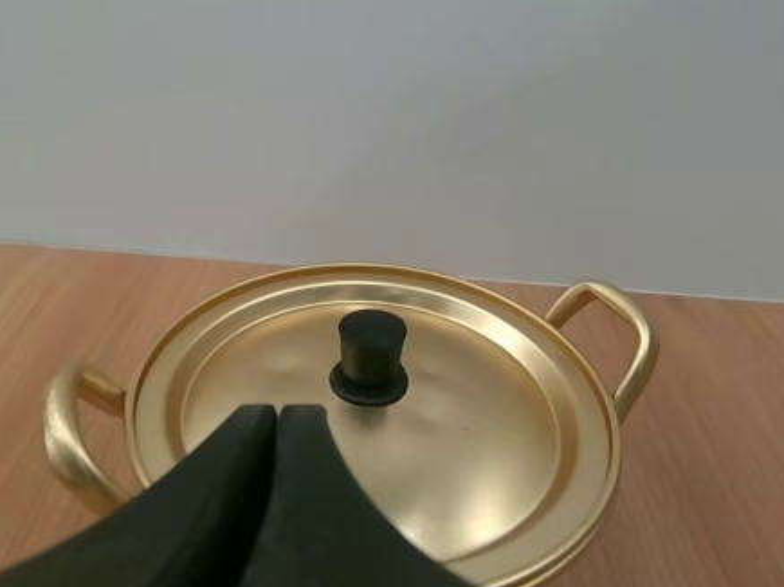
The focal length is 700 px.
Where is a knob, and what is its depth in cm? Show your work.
Position in the image: (372, 352)
Opposite edges: (368, 310), (368, 406)
Size in the image = 406 - 310 = 96 px
True size: about 3.0 cm
Depth = focal length * true size / size in the image = 700 * 3.0 / 96 = 21.9 cm
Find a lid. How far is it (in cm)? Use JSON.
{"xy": [471, 440], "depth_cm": 20.8}
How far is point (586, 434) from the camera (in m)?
0.21
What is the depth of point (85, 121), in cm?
40.4
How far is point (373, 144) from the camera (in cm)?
40.3
